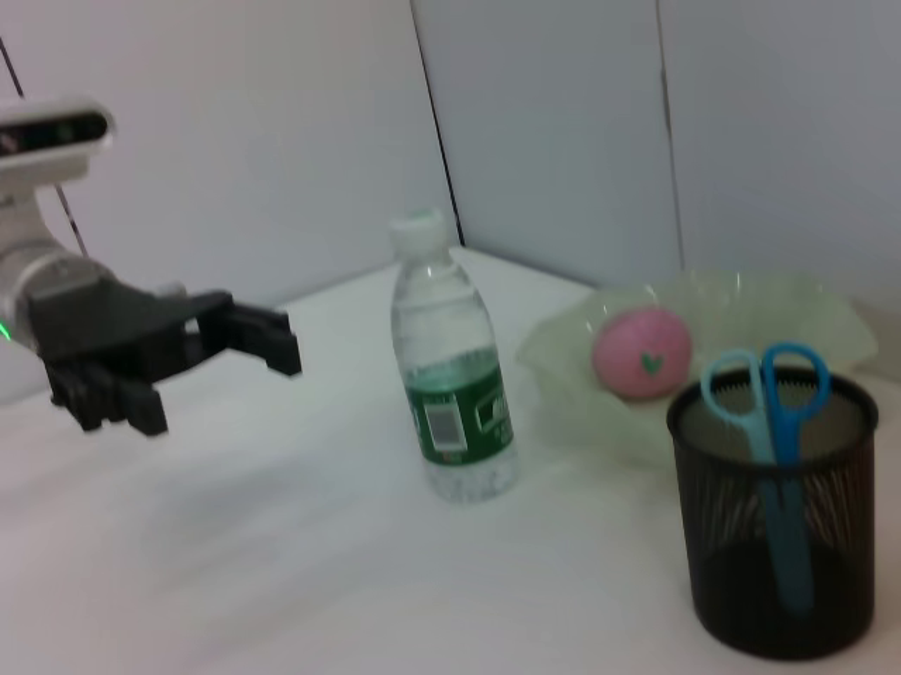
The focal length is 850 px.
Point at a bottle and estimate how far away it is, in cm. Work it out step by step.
Pixel: (451, 380)
Edge pixels: (419, 216), (476, 501)
Apparent span = √((476 - 419)² + (501 - 216)²) = 291 px
Real span ≈ 17.8 cm
Depth = focal length · real span / apparent span = 850 · 17.8 / 291 = 52.0 cm
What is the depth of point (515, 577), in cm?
45.1
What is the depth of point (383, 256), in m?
1.015
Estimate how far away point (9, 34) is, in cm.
76.6
